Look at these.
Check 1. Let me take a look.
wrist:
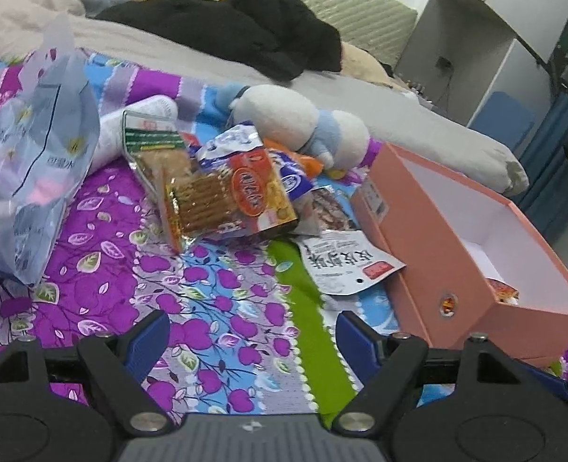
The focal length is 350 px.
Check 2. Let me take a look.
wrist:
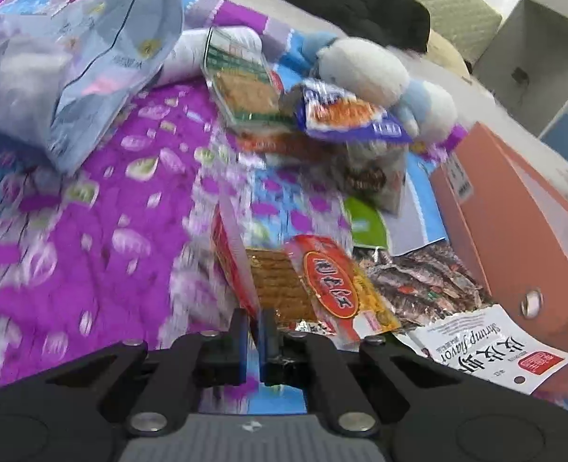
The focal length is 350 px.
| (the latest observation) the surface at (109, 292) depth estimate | 17 cm |
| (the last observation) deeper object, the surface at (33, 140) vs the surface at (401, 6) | The surface at (401, 6) |
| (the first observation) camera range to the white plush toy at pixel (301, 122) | 52 cm |
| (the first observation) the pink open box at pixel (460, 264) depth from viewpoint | 31 cm |
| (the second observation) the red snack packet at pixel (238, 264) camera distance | 16 cm |
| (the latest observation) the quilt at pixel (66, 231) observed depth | 17 cm |
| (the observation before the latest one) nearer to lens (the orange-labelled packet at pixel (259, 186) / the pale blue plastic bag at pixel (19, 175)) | The pale blue plastic bag |
